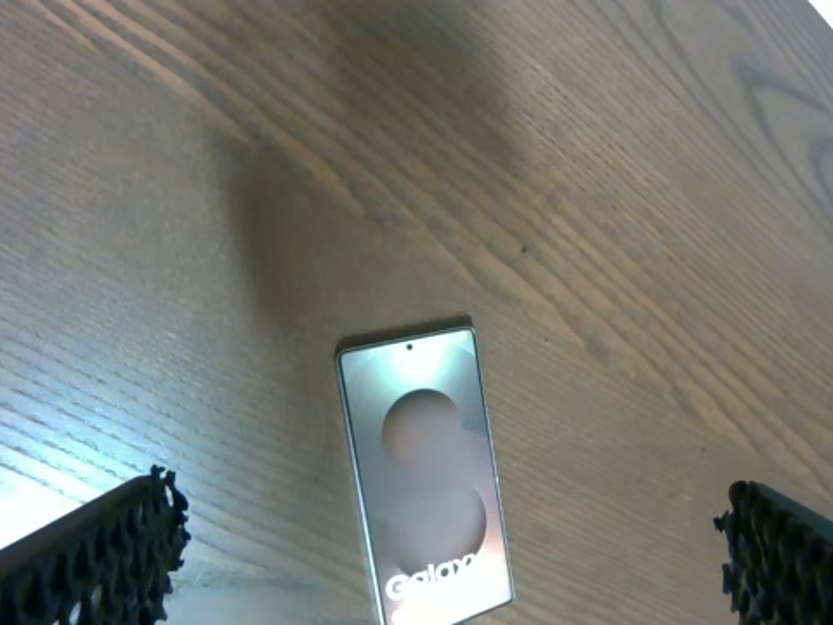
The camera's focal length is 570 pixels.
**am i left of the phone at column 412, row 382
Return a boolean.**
false

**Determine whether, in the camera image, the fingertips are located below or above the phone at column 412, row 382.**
below

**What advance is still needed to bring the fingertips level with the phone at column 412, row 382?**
18.2 centimeters

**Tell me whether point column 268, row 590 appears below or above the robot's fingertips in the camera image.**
below

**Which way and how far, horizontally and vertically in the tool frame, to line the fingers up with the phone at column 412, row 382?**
left 2.7 centimeters / down 9.2 centimeters

